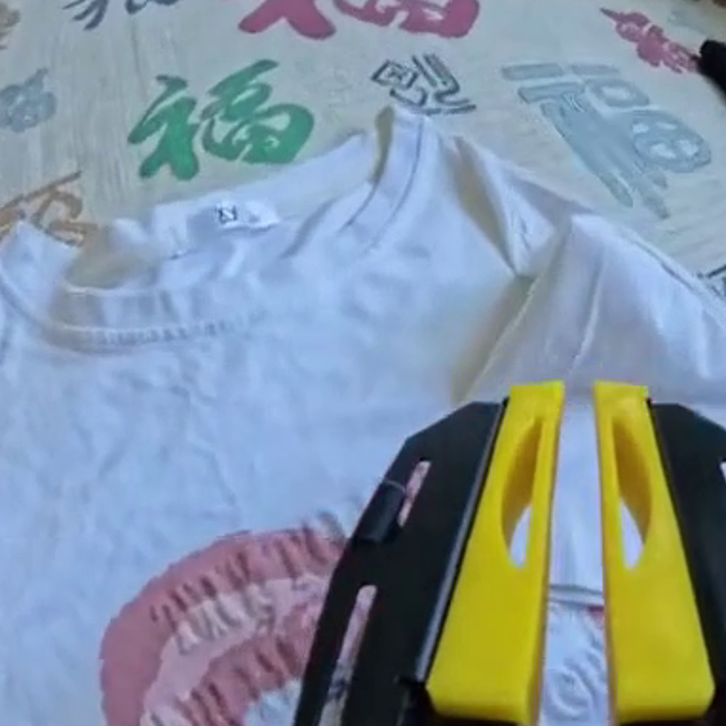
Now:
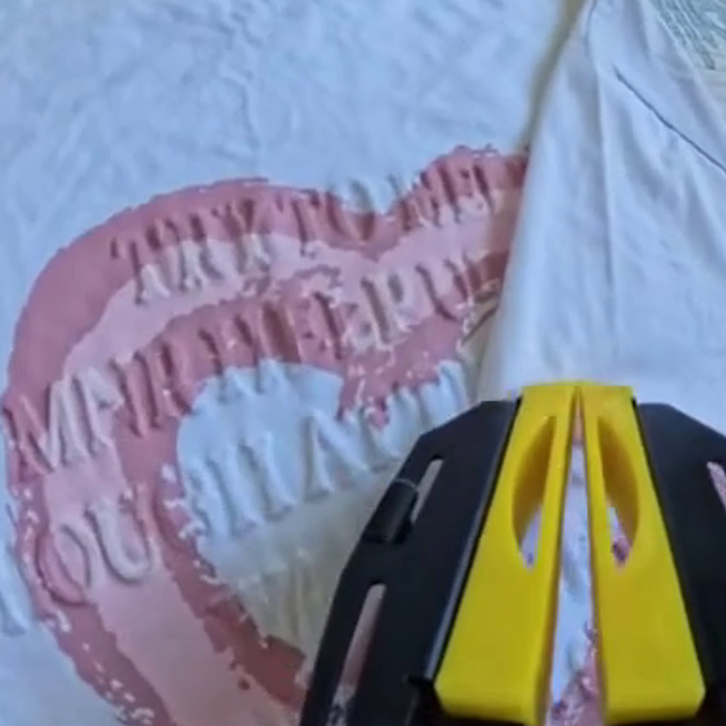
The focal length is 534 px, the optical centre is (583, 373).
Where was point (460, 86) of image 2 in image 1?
[400, 373]
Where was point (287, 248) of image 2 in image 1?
[282, 588]
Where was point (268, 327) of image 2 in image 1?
[283, 657]
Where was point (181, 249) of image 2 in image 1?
[201, 607]
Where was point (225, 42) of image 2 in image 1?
[184, 406]
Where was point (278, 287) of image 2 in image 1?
[283, 623]
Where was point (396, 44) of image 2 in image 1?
[331, 351]
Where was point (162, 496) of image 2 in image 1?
out of view
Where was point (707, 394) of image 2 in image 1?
hidden
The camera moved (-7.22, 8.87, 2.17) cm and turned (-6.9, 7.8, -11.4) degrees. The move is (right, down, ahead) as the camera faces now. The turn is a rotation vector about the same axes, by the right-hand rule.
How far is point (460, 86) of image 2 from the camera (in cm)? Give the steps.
Same point in image 1: (400, 373)
Lens distortion: too large to triangulate
Depth by eye ≈ 24.3 cm
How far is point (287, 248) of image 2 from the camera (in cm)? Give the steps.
Same point in image 1: (282, 588)
Lens distortion: too large to triangulate
Depth by eye ≈ 17.7 cm
